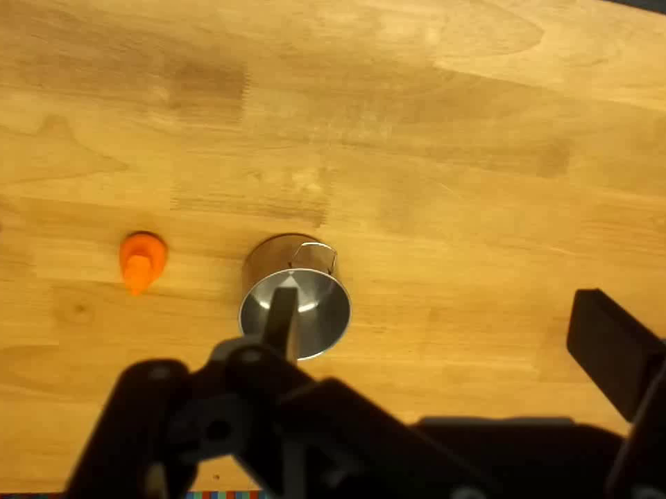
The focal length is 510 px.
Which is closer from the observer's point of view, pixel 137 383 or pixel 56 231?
pixel 137 383

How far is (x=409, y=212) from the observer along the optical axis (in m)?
0.47

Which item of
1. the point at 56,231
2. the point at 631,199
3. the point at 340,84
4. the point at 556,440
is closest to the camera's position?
the point at 556,440

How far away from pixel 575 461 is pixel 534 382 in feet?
1.87

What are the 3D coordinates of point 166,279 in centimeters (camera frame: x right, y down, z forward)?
(-15.3, 2.8, 46.9)

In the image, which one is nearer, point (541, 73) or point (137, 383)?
point (137, 383)

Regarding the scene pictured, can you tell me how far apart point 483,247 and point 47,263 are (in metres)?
0.40

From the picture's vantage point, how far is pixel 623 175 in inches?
18.85

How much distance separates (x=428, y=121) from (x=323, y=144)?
0.09 metres

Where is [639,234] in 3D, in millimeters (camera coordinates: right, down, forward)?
(313, -15, 517)

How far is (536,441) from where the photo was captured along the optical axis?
9.1cm

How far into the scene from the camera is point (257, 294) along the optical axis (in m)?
0.44

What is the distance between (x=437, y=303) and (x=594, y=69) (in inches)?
10.08

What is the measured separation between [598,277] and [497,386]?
0.17 meters

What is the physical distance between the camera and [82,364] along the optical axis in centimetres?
50.6

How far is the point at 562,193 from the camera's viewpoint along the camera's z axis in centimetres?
47.9

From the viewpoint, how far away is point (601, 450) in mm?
89

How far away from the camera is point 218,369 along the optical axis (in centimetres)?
11.6

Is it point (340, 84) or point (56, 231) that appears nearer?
point (340, 84)

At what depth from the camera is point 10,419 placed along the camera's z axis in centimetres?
52.9

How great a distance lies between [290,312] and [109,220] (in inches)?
13.66

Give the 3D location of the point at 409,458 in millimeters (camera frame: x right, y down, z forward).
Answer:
(12, 31, 76)

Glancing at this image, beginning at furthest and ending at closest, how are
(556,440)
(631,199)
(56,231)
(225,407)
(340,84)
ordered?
(631,199) → (56,231) → (340,84) → (225,407) → (556,440)
